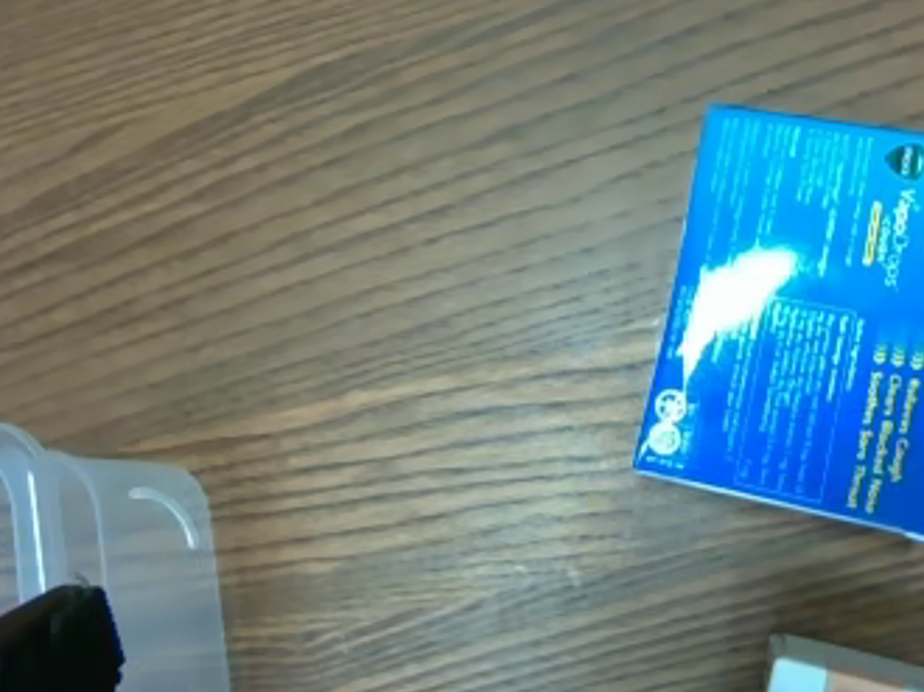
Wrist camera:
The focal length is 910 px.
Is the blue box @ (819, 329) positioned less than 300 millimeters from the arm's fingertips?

Yes.

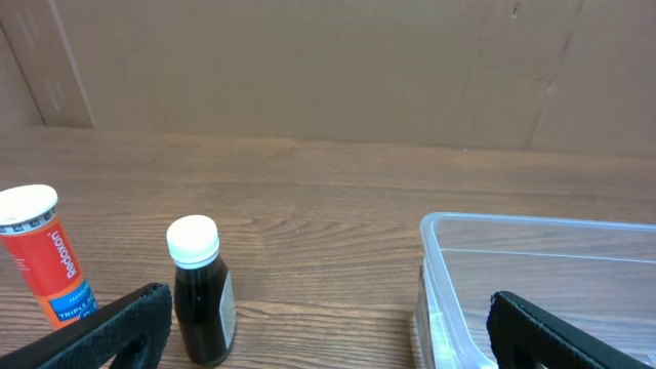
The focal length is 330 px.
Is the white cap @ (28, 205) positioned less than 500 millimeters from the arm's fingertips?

Yes.

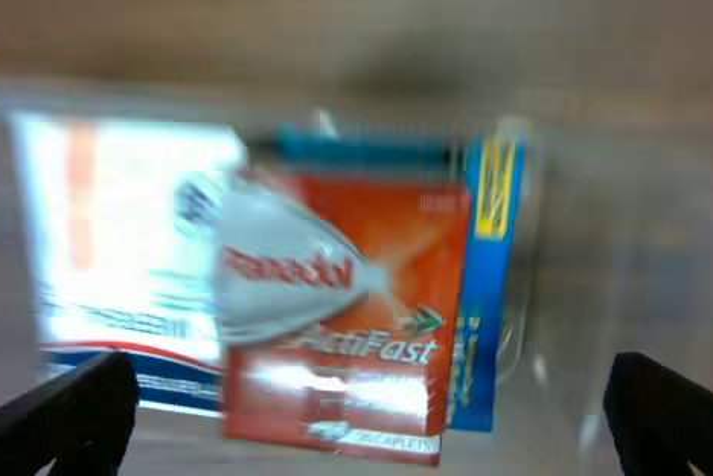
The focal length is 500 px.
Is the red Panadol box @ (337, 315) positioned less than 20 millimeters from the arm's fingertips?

No.

